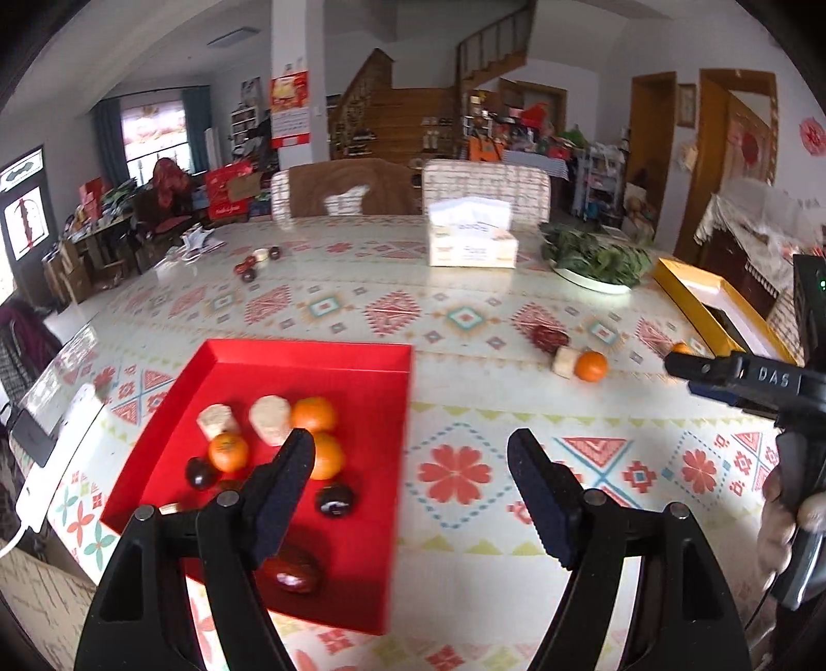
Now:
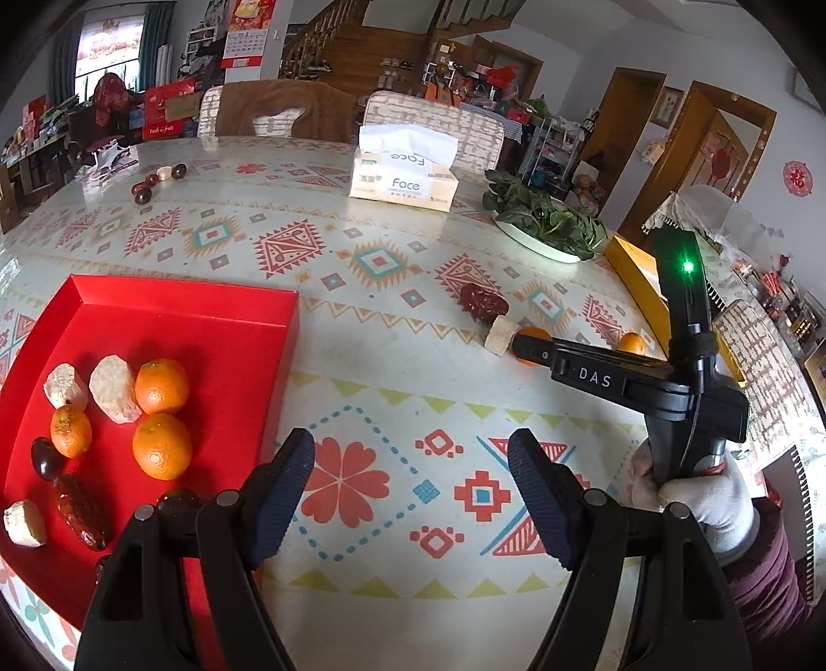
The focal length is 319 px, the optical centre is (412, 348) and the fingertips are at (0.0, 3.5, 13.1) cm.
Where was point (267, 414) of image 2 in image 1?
[401, 431]
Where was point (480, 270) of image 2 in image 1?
[546, 313]
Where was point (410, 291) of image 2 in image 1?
[493, 338]
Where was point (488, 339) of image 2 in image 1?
[556, 365]
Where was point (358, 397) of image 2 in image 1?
[464, 416]
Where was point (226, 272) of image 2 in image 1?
[346, 335]
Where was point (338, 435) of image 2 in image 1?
[452, 442]
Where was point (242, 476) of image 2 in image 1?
[383, 473]
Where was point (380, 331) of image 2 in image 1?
[475, 369]
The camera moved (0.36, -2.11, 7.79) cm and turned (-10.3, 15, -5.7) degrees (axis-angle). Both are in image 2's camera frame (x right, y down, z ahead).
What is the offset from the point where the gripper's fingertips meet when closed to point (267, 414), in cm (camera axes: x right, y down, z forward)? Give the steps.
In image 1: (401, 431)
Lens distortion: too large to triangulate
Estimated depth ≈ 14.0 cm
Right of the camera ≈ -7.0 cm
Down from the camera ≈ 3.2 cm
Offset = (right, down, depth) − fingertips = (-7.0, 3.2, 14.0) − (0.0, 3.5, 13.1) = (-7.0, -0.3, 0.9) cm
Would the fingertips close on that exact spot? no
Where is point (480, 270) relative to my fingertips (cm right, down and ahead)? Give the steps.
In image 1: (546, 313)
Lens distortion: too large to triangulate
Estimated depth ≈ 33.4 cm
Right of the camera ≈ 7.4 cm
Down from the camera ≈ -8.5 cm
Offset = (right, down, depth) − fingertips = (7.4, -8.5, 33.4) − (0.0, 3.5, 13.1) = (7.4, -12.0, 20.3) cm
Would the fingertips close on that exact spot? no
